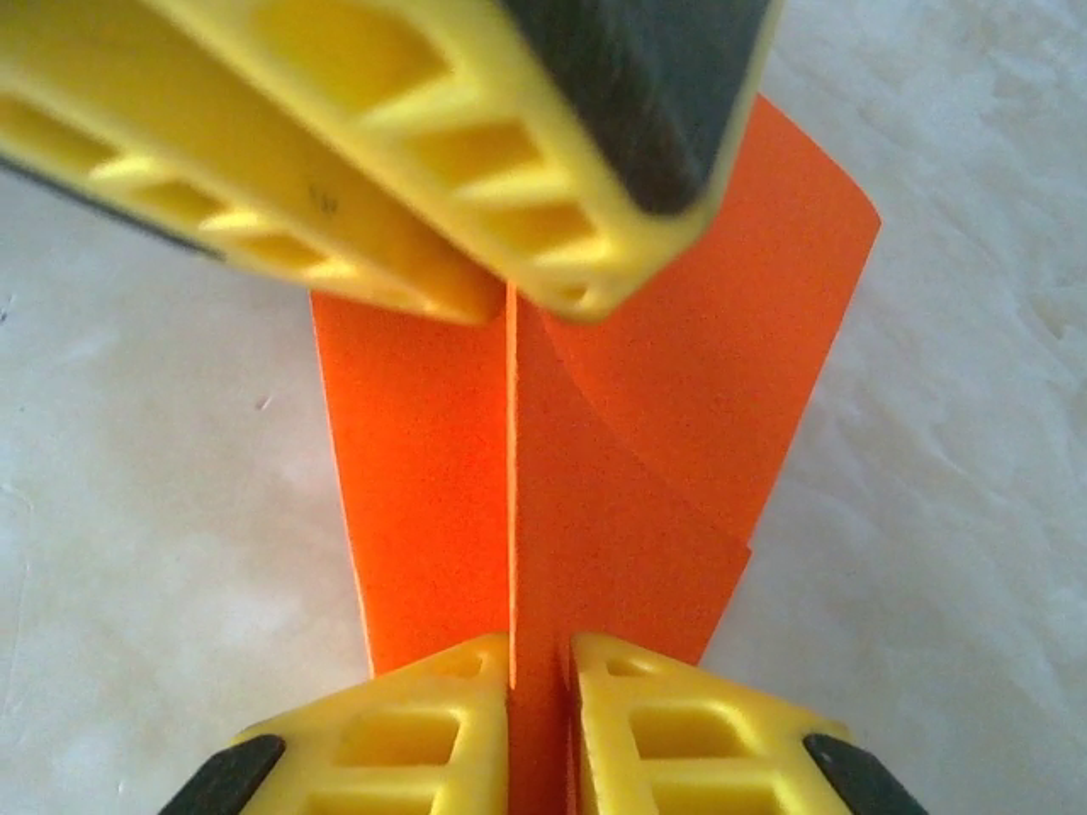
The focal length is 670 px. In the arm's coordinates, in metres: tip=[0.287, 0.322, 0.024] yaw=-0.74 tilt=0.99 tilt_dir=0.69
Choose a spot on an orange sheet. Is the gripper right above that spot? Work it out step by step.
Orange sheet: pixel (605, 517)
Where the gripper would land: (548, 667)
Offset right in the picture ≈ 0.013 m
Offset up in the picture ≈ 0.027 m
Picture right, in the arm's axes = (cos(yaw), sin(yaw)) = (cos(-0.74), sin(-0.74)) = (0.738, -0.674)
Picture up, in the arm's axes = (-sin(yaw), cos(yaw)) = (0.674, 0.738)
Move = offset right × picture right + offset up × picture up = 0.013 × (0.738, -0.674) + 0.027 × (0.674, 0.738) = (0.028, 0.011) m
Target = tip + move = (0.287, 0.322) + (0.028, 0.011) = (0.315, 0.333) m
Length of the move = √(0.028² + 0.011²) = 0.030 m
Lined up (within 0.02 m)? 0.030 ≥ 0.02, so no
